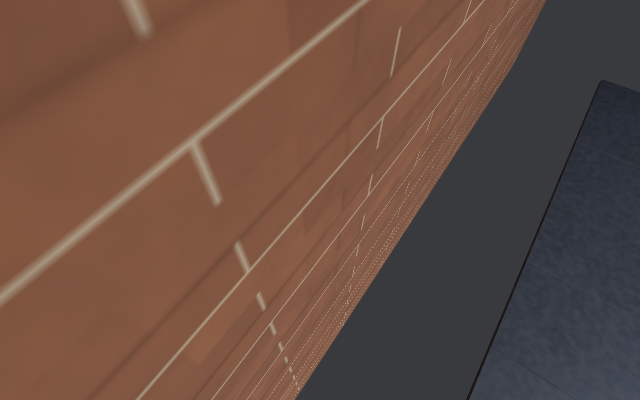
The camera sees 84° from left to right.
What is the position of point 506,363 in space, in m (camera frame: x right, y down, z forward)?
(0.966, 0.847, 1.854)

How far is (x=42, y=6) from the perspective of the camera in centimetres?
16.5

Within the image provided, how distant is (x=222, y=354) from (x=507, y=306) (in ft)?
6.285

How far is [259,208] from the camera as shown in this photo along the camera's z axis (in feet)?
1.462

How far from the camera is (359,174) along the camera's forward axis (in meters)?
0.750

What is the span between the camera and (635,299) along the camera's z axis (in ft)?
6.692

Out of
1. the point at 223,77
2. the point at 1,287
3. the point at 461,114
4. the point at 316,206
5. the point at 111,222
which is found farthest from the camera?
the point at 461,114

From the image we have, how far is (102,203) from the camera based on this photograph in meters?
0.246

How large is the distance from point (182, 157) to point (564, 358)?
7.448ft

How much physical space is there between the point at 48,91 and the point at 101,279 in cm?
15.5

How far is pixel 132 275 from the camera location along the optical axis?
0.308m

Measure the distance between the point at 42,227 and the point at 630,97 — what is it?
401.9cm

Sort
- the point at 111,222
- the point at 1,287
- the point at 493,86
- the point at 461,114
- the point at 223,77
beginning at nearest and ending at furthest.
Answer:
the point at 1,287, the point at 111,222, the point at 223,77, the point at 461,114, the point at 493,86

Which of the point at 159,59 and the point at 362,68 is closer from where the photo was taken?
the point at 159,59

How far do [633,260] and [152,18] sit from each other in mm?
2844

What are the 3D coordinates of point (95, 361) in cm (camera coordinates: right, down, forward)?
(-20.3, 14.6, 32.3)

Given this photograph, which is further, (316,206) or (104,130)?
(316,206)

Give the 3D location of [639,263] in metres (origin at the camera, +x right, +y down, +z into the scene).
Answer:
(1.931, 0.384, 2.163)

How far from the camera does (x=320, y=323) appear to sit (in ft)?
4.179

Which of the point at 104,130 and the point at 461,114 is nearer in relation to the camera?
the point at 104,130

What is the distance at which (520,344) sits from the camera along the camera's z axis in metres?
1.906

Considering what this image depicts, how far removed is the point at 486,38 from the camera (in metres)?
1.261

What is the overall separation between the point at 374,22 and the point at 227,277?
380mm
